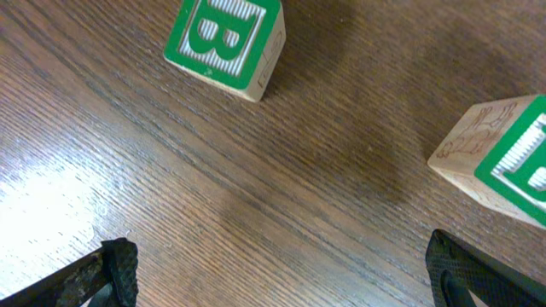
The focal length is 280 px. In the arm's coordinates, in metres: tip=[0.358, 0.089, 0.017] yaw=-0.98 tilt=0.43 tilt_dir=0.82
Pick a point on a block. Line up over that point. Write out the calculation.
Block: pixel (228, 34)
Where the gripper would land: (277, 230)
Offset right in the image ~ -0.013 m
Offset up in the image ~ 0.071 m
Image right, in the arm's axes = (cos(yaw), sin(yaw)) = (cos(-0.98), sin(-0.98)) = (0.557, -0.830)
Image up, in the arm's axes = (-sin(yaw), cos(yaw)) = (0.830, 0.557)
Move = offset right * image right + offset up * image up = -0.013 * (0.557, -0.830) + 0.071 * (0.830, 0.557) = (0.052, 0.050) m
Target = tip + move = (0.358, 0.089) + (0.052, 0.050) = (0.410, 0.139) m
Length of the move = sqrt(0.052**2 + 0.050**2) = 0.072 m
Lined up to begin with (within 0.02 m)? 0.072 >= 0.02, so no
